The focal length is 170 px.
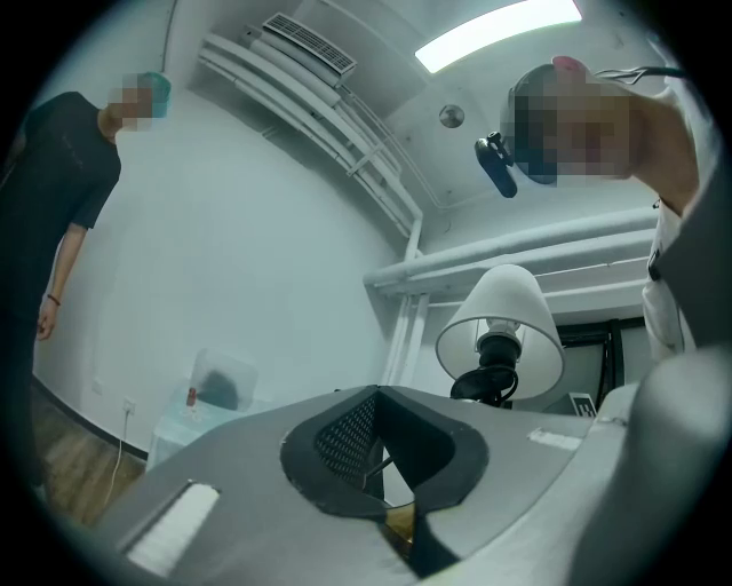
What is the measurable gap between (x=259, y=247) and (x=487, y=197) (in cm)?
224.2

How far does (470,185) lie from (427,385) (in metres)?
2.078

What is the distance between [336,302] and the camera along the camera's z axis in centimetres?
151.3

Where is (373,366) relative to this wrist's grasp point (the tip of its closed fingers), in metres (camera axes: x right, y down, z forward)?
(0.047, 0.700, 1.575)

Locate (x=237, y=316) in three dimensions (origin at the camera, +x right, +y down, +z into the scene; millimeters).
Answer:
(-870, 154, 986)

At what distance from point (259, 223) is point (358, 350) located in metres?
1.384

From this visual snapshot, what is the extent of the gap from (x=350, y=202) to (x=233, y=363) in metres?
1.815

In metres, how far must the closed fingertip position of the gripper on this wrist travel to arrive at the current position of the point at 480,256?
1.106

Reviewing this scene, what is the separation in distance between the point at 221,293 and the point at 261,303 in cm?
28.0

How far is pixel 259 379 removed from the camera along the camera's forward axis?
3.316ft

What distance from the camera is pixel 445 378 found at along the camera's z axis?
1.202 m

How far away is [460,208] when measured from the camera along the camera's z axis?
1697 mm

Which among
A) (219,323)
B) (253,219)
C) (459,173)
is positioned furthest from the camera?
(459,173)

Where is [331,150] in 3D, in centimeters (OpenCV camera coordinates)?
(-33.7, -130.6, 129.4)

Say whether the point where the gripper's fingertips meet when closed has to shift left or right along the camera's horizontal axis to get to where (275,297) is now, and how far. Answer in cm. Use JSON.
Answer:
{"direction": "left", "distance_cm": 68.6}

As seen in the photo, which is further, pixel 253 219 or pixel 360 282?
pixel 360 282

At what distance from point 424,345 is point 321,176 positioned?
1.919 metres

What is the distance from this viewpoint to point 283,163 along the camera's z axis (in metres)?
1.273

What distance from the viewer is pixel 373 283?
5.576ft

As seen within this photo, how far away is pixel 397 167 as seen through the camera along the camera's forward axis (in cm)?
147.2

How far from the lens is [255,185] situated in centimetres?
111.6

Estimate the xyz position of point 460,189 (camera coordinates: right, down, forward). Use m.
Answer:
(1.052, -1.187, 1.658)

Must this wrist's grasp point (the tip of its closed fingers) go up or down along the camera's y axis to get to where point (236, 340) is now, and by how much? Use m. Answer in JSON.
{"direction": "down", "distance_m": 0.259}

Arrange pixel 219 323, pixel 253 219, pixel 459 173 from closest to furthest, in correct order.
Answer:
pixel 219 323 → pixel 253 219 → pixel 459 173

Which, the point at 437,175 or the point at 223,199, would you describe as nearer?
the point at 223,199

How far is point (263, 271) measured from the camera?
3.721 feet

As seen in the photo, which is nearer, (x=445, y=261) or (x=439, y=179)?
(x=445, y=261)
